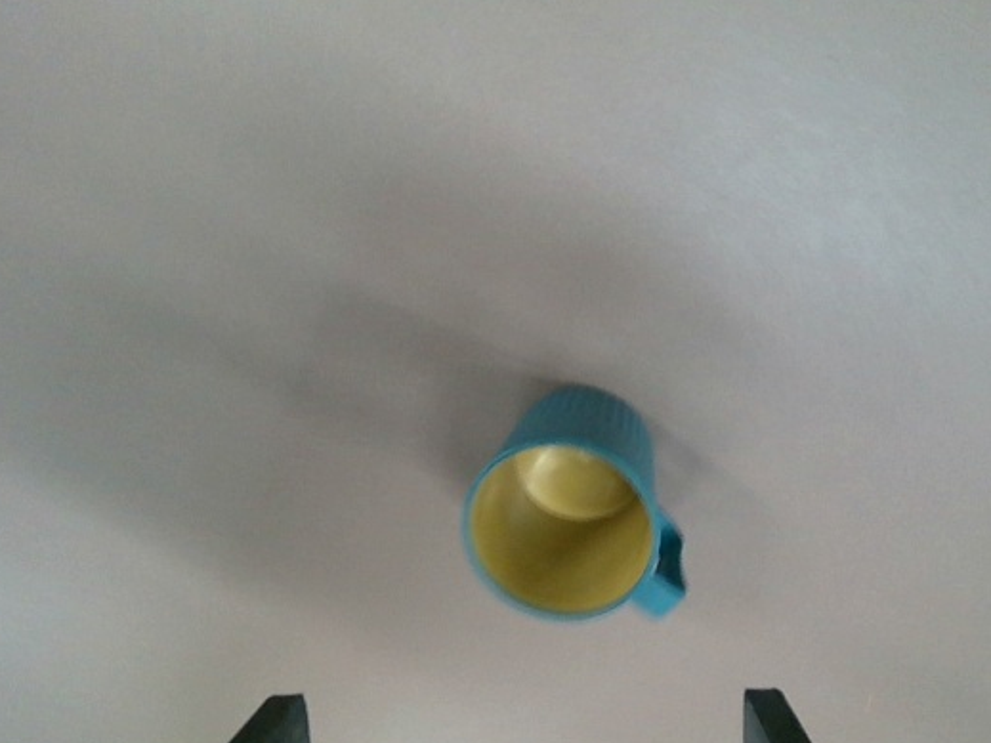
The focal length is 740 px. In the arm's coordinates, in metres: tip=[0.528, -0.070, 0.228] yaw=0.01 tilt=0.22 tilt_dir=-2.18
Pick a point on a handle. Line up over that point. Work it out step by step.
Handle: at (661, 589)
Spot straight below the gripper: (608, 420)
Offset right in the picture ≈ 0.029 m
Offset up in the picture ≈ -0.054 m
Picture right, in the arm's axes = (cos(yaw), sin(yaw)) = (cos(0.01), sin(0.01)) = (1.000, 0.010)
Picture up, in the arm's axes = (-sin(yaw), cos(yaw)) = (-0.010, 1.000)
Move = offset right × picture right + offset up × picture up = 0.029 × (1.000, 0.010) + (-0.054) × (-0.010, 1.000) = (0.030, -0.054) m
Goal = tip + move = (0.528, -0.070) + (0.030, -0.054) = (0.558, -0.124) m
Distance to move = √(0.030² + (-0.054)²) = 0.062 m
Lined up before moving (within 0.02 m)? 0.062 ≥ 0.02, so no
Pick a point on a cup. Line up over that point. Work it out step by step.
Cup: at (568, 535)
Spot straight below the gripper: (608, 420)
Offset right in the picture ≈ -0.019 m
Offset up in the picture ≈ -0.055 m
Picture right, in the arm's axes = (cos(yaw), sin(yaw)) = (cos(0.01), sin(0.01)) = (1.000, 0.010)
Picture up, in the arm's axes = (-sin(yaw), cos(yaw)) = (-0.010, 1.000)
Move = offset right × picture right + offset up × picture up = -0.019 × (1.000, 0.010) + (-0.055) × (-0.010, 1.000) = (-0.018, -0.055) m
Goal = tip + move = (0.528, -0.070) + (-0.018, -0.055) = (0.510, -0.125) m
Distance to move = √((-0.018)² + (-0.055)²) = 0.058 m
Lined up before moving (within 0.02 m)? 0.058 ≥ 0.02, so no
